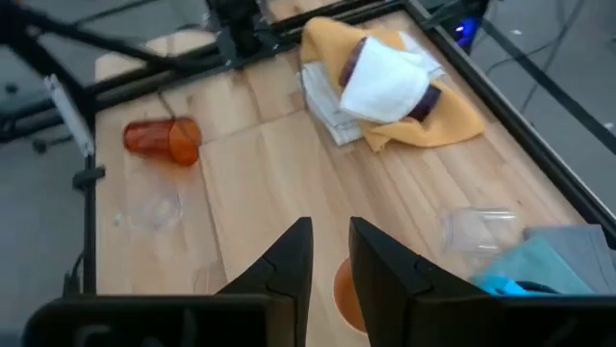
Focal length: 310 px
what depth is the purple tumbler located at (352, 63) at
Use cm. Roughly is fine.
The purple tumbler located at (352, 63) appears at a camera distance of 50 cm.
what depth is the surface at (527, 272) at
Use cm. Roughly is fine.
The surface at (527, 272) appears at a camera distance of 42 cm.
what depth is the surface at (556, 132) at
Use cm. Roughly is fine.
The surface at (556, 132) appears at a camera distance of 149 cm.
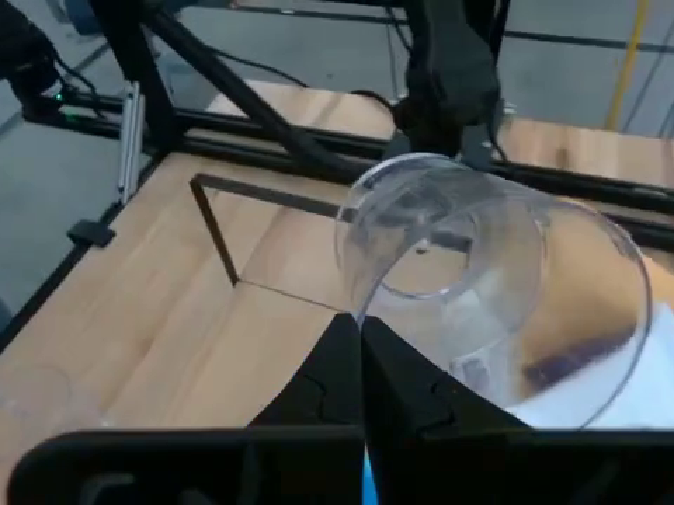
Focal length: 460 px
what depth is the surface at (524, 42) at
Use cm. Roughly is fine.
The surface at (524, 42) appears at a camera distance of 212 cm.
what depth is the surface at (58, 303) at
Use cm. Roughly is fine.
The surface at (58, 303) appears at a camera distance of 49 cm.
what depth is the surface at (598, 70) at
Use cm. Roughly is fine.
The surface at (598, 70) appears at a camera distance of 196 cm.
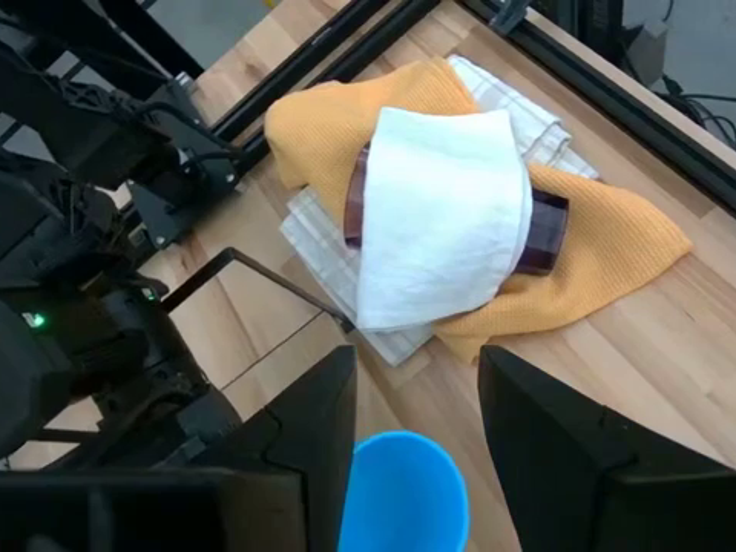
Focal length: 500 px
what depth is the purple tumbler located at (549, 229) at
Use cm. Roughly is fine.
The purple tumbler located at (549, 229) appears at a camera distance of 36 cm.
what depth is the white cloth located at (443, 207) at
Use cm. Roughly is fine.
The white cloth located at (443, 207) appears at a camera distance of 35 cm.
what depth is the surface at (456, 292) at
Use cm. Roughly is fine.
The surface at (456, 292) appears at a camera distance of 36 cm.
